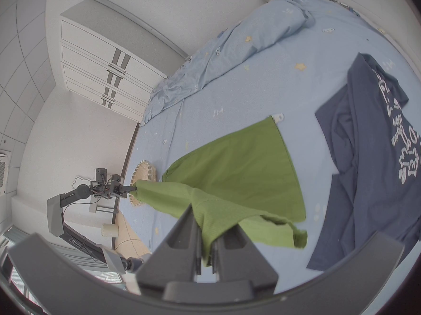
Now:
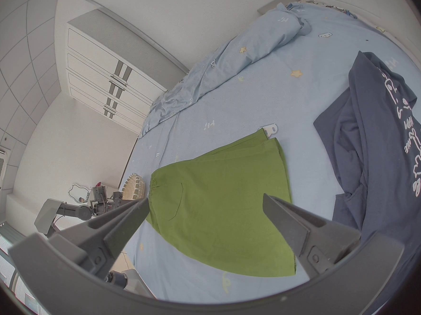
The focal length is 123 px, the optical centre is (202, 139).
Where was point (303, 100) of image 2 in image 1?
[307, 92]
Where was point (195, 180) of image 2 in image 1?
[209, 163]
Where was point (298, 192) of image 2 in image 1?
[301, 171]
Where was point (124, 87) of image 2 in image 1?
[123, 76]
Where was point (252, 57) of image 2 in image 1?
[258, 47]
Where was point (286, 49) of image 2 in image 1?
[291, 41]
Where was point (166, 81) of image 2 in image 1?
[165, 68]
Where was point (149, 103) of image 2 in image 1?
[149, 90]
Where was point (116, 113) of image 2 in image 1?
[115, 102]
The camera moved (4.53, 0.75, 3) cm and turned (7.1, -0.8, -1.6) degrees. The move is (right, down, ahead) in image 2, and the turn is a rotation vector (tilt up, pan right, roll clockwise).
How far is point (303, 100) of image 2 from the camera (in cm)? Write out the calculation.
Match in image 1: (307, 92)
Lens distortion: too large to triangulate
Depth ~ 23.4 cm
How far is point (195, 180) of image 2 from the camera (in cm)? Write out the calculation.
Match in image 1: (209, 163)
Lens distortion: small
Without the rotation = (209, 163) rotated by (-7.1, 0.8, 1.6) degrees = (210, 180)
Parallax in x = 210 - 195 = 15 px
Pixels from centre = 210 - 202 = 8 px
Depth = (focal length * move right - pixels from centre * move ahead) / parallax = (123 * 4.53 - 8 * 3) / 15 = (557.19 - 24) / 15 = 533.19 / 15 = 35.5 cm
